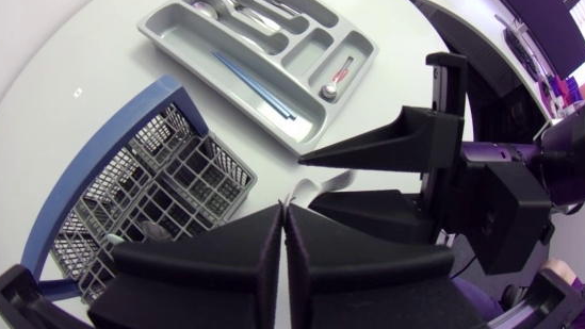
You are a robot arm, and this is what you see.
Q1. Compute the depth difference, the spot at pixel (x=182, y=56) minus the spot at pixel (x=440, y=97).
[1] 3.8 centimetres [2] 17.8 centimetres [3] 1.8 centimetres [4] 8.3 centimetres
A1. 2

Q2. Looking at this photo, what's the depth of the spot at pixel (x=253, y=30)?
[1] 55.5 centimetres [2] 17.2 centimetres [3] 37.6 centimetres [4] 25.4 centimetres
A2. 3

Q3. does the spot at pixel (x=341, y=85) sit further than 73 centimetres away from the lens
[1] No [2] Yes
A3. 1

